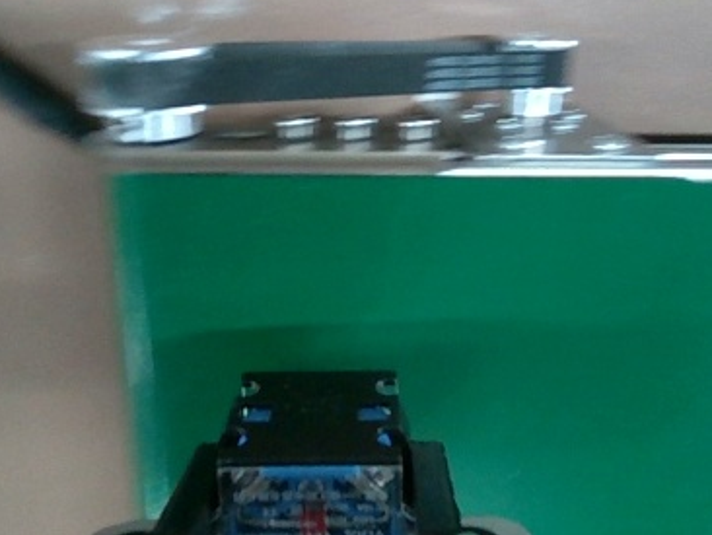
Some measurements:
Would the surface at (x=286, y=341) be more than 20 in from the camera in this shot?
No
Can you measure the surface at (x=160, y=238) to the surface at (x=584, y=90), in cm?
14.5
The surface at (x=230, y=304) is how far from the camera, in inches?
7.3
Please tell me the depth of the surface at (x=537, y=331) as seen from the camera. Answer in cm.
19.7
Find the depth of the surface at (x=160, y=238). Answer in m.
0.177
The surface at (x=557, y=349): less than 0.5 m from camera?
Yes
